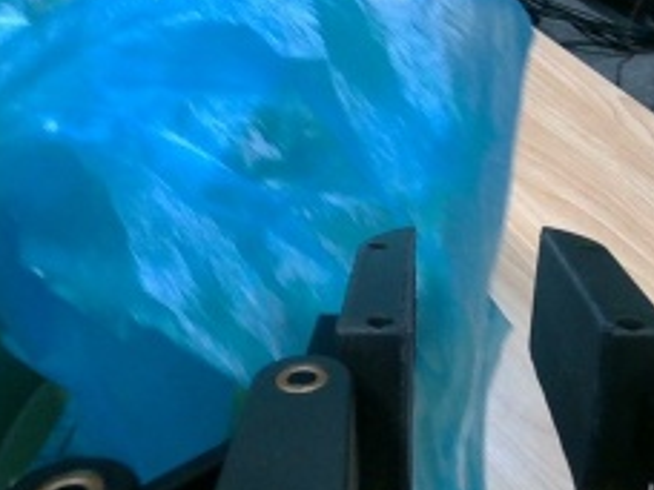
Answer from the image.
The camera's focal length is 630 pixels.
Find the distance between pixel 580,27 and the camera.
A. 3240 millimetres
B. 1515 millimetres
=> B. 1515 millimetres
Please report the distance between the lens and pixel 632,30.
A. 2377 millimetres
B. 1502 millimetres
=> B. 1502 millimetres
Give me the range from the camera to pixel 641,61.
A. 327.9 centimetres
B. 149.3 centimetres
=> B. 149.3 centimetres
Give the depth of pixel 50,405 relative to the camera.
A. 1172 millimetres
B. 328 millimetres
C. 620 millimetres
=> B. 328 millimetres
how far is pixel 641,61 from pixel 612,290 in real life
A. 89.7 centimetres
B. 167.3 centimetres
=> B. 167.3 centimetres
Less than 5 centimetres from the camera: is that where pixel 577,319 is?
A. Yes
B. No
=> B. No
